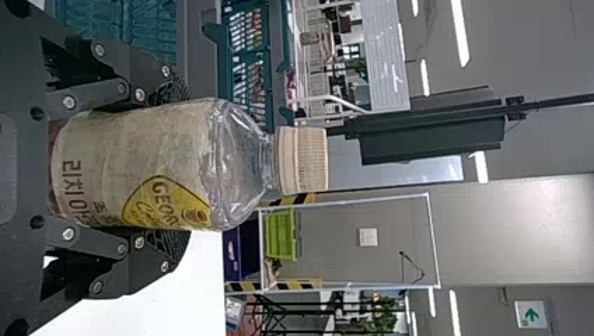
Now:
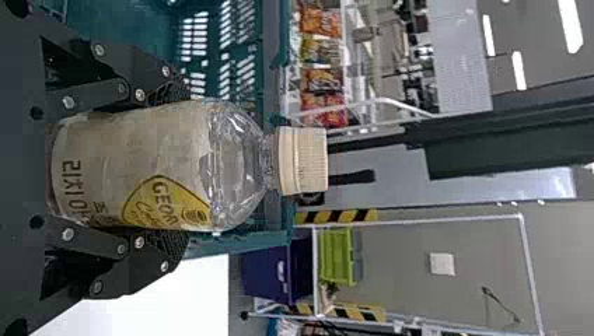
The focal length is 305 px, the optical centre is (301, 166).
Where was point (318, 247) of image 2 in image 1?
[264, 228]
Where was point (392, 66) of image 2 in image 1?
[319, 63]
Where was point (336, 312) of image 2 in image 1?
[278, 287]
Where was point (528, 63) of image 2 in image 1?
[431, 71]
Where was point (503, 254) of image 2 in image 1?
[414, 225]
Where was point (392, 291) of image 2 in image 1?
[328, 264]
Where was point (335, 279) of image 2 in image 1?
[280, 256]
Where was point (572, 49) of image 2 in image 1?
[462, 63]
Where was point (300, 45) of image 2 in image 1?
hidden
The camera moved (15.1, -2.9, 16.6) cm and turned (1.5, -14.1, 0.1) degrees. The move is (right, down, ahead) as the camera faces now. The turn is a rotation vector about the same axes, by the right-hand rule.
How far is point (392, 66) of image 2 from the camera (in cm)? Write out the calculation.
Same point in image 1: (319, 63)
Lens distortion: small
Corrected for the turn = (319, 63) rotated by (-1.5, 14.1, -0.1) degrees = (396, 67)
Shift in x = 396 − 392 = 4 px, too small to triangulate
Estimated depth ≈ 751.0 cm
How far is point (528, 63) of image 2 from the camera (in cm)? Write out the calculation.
Same point in image 1: (431, 71)
Lens distortion: small
Corrected for the turn = (431, 71) rotated by (-1.5, 14.1, -0.1) degrees = (530, 66)
Shift in y = 66 − 63 = 3 px, too small to triangulate
Estimated depth ≈ 458.2 cm
